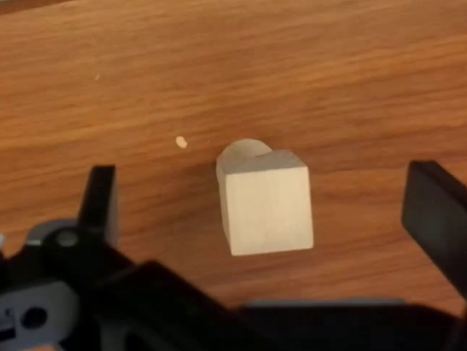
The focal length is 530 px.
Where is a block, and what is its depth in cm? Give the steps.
Location: (270, 213)
Opposite edges: (220, 199), (310, 190)
Size in pixels = sqrt((310 - 220)**2 + (199 - 190)**2) = 90 px
Actual size ~ 3.6 cm
Distance from the camera = focal length * actual size / size in pixels = 530 * 3.6 / 90 = 21.2 cm
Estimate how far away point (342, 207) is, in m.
0.260
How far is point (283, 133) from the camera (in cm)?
25.4
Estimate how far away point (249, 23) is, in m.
0.245
